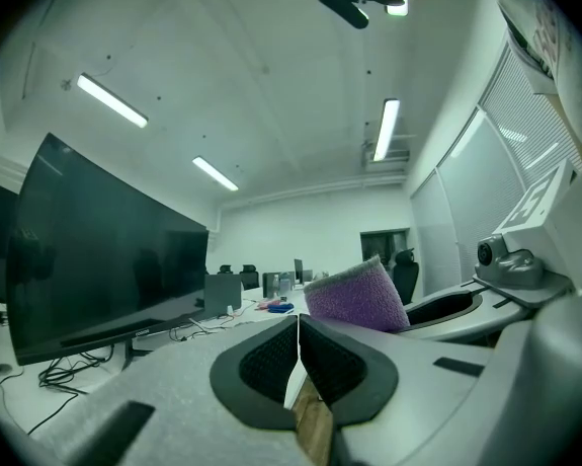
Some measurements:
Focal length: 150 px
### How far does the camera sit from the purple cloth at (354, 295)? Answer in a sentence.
That's 9 cm.

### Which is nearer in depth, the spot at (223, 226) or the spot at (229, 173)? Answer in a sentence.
The spot at (229, 173) is the nearer one.

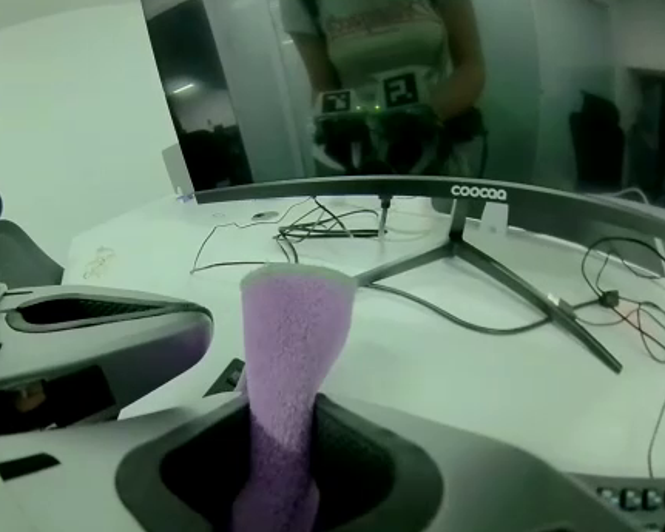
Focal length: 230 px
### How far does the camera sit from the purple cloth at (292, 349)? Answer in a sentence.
That's 9 cm.

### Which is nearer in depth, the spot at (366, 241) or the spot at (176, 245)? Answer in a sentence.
The spot at (366, 241) is the nearer one.

